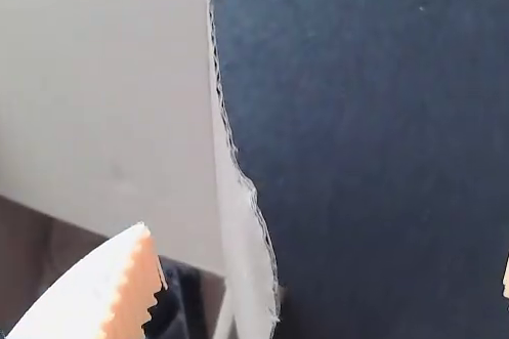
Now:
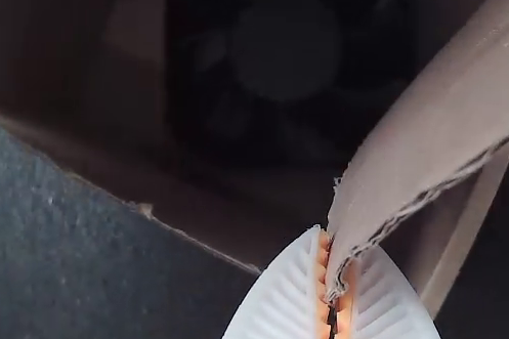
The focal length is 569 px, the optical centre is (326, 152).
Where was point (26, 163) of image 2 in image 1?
out of view
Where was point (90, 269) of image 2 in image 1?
out of view
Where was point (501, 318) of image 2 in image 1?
out of view
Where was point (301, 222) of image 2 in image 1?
out of view
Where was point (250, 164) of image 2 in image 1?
out of view
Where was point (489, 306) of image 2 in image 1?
out of view
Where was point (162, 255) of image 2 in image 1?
out of view
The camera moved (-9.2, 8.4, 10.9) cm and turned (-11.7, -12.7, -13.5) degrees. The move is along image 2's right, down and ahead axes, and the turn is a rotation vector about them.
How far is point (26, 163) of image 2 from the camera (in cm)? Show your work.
Match in image 1: out of view, so can't triangulate
Depth by eye ≈ 30.0 cm
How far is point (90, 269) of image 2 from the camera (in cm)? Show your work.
Match in image 1: out of view, so can't triangulate
Depth by eye ≈ 27.2 cm
